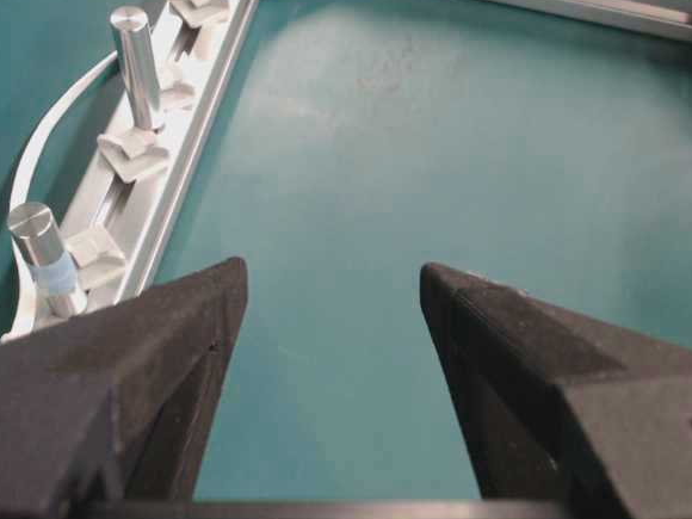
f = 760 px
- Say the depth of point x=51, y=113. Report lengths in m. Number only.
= 0.310
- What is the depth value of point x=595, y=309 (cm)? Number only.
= 29.7
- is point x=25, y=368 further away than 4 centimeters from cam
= yes
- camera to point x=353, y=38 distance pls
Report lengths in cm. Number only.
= 35.4
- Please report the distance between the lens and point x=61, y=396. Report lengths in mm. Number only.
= 85
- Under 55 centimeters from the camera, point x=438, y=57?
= yes
